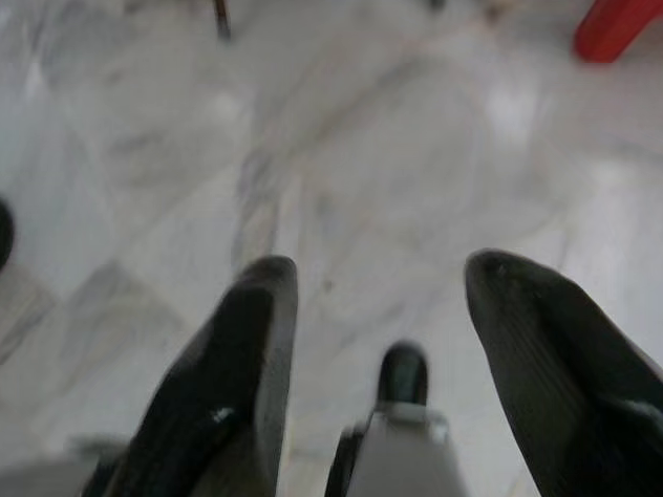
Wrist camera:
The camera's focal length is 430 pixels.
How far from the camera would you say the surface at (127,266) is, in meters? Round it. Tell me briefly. The surface at (127,266) sits 0.82 m from the camera.
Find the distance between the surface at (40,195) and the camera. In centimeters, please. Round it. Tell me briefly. From the lens, the surface at (40,195) is about 88 cm away.
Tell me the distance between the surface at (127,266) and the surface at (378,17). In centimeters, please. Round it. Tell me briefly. The distance from the surface at (127,266) to the surface at (378,17) is 69 cm.
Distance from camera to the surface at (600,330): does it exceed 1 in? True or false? True.
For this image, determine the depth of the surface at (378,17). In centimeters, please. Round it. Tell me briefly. The z-distance from the camera to the surface at (378,17) is 83 cm.
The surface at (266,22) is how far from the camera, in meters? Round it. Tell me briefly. In this image, the depth of the surface at (266,22) is roughly 0.85 m.
